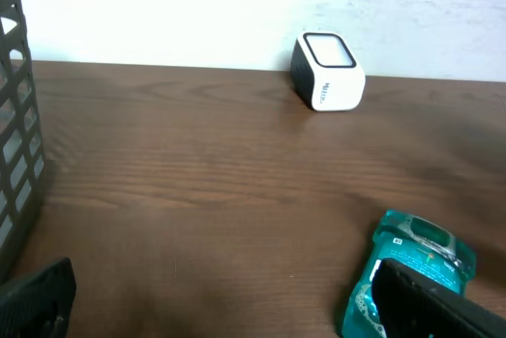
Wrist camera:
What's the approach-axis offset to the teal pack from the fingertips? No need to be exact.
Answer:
129 mm
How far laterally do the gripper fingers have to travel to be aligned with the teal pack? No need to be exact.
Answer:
Right: 154 mm
